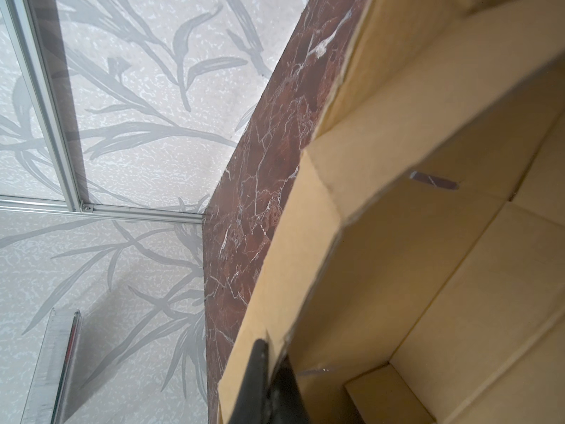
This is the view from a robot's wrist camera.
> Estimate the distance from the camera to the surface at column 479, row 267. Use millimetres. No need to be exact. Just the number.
174
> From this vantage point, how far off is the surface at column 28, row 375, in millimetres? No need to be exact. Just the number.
533
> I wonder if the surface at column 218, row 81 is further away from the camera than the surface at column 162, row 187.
nope
